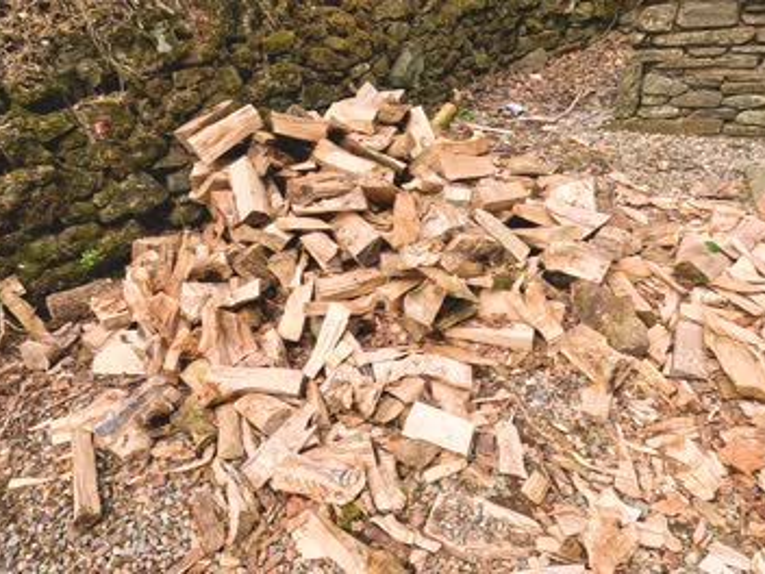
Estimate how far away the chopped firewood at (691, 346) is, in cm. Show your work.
Edges: (688, 320), (689, 378)
True size ≈ 25.8 cm
Apparent size = √((689 - 688)² + (378 - 320)²) = 58 px
Focal length ≈ 620 px
Distance from the camera = focal length × true size / apparent size = 620 × 25.8 / 58 = 275.8 cm
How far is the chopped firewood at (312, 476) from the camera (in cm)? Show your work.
Edges: (278, 467), (363, 489)
True size ≈ 34.3 cm
Apparent size = √((363 - 278)² + (489 - 467)²) = 88 px
Distance from the camera = focal length × true size / apparent size = 620 × 34.3 / 88 = 241.7 cm
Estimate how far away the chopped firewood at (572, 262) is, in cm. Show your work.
Edges: (543, 250), (609, 268)
True size ≈ 33.1 cm
Apparent size = √((609 - 543)² + (268 - 250)²) = 68 px
Distance from the camera = focal length × true size / apparent size = 620 × 33.1 / 68 = 301.8 cm
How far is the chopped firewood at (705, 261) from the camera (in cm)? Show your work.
Edges: (674, 260), (730, 260)
True size ≈ 28.5 cm
Apparent size = 730 - 674 = 56 px
Distance from the camera = focal length × true size / apparent size = 620 × 28.5 / 56 = 315.5 cm
